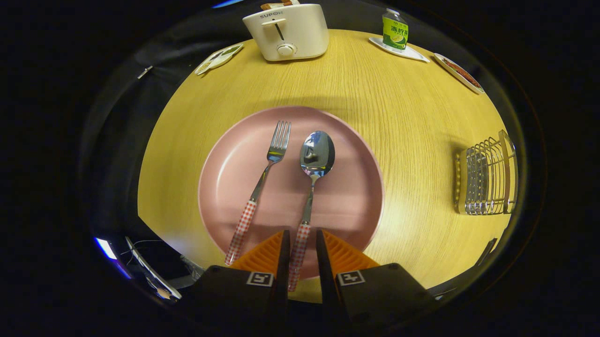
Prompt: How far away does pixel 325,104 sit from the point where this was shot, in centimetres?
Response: ~18.5 cm

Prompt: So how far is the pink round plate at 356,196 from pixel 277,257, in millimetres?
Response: ~98 mm

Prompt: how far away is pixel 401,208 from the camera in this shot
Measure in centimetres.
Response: ~13.9 cm

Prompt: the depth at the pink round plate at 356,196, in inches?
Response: ~5.7 in

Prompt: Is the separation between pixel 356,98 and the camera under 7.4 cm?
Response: no

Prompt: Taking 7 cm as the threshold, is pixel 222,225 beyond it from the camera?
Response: yes

